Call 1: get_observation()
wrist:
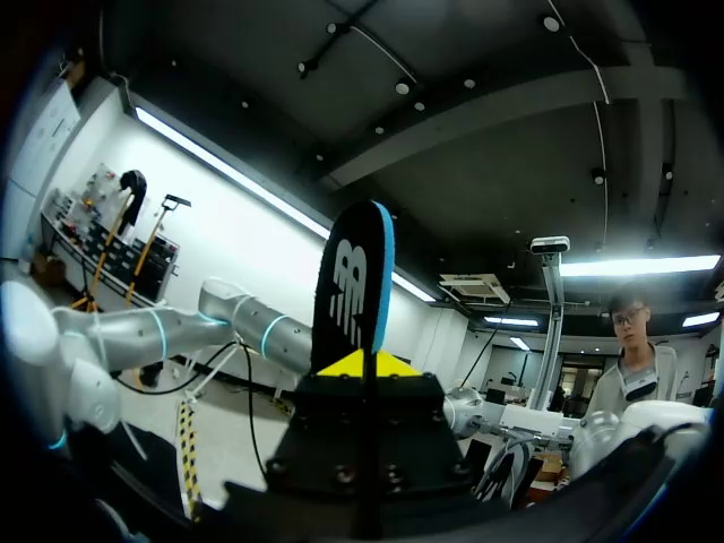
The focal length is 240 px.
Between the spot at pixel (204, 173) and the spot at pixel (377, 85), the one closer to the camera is the spot at pixel (377, 85).
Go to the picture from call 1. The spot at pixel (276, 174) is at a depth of 2.87 meters.
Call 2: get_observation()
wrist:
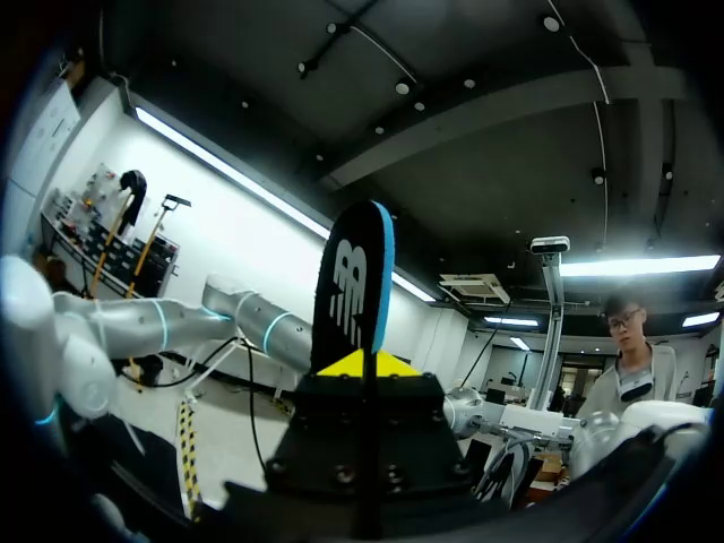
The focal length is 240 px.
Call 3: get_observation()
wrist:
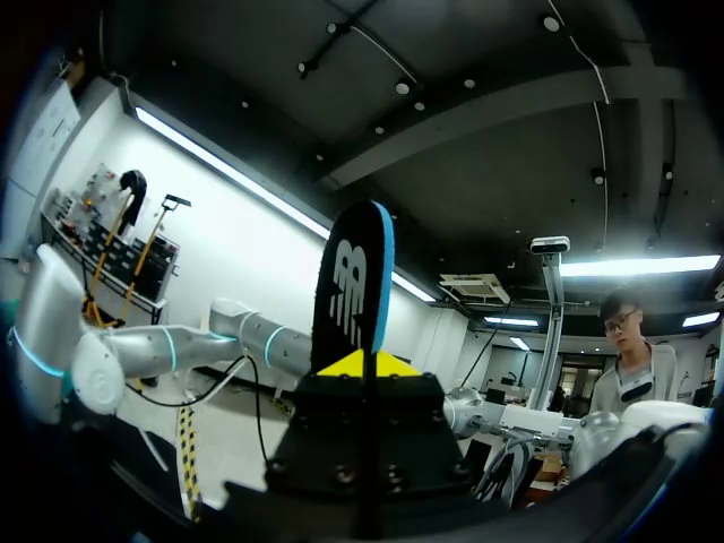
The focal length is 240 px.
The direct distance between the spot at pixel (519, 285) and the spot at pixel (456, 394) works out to 4.57 meters.
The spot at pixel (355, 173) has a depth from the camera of 2.78 meters.
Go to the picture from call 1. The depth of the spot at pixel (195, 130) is 2.11 meters.
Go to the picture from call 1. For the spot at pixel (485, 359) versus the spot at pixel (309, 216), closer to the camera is the spot at pixel (309, 216).
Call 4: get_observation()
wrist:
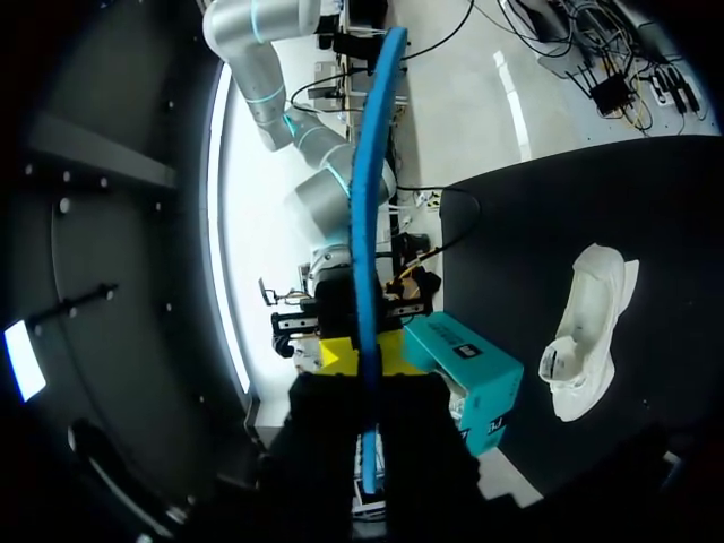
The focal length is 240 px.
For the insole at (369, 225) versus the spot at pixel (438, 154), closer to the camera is the insole at (369, 225).
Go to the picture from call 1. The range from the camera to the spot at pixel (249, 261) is 2.91 meters.
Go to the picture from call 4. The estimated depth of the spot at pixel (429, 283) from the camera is 2.49 meters.
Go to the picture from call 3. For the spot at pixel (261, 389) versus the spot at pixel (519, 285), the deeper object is the spot at pixel (519, 285).
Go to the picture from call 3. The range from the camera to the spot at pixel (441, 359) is 4.71 meters.
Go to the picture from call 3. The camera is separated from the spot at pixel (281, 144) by 2.89 meters.
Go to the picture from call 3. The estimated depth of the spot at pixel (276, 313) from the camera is 3.09 meters.
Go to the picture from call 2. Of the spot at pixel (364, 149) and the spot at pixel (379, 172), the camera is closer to the spot at pixel (364, 149).
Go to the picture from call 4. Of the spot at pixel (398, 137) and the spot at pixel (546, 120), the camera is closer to the spot at pixel (546, 120).
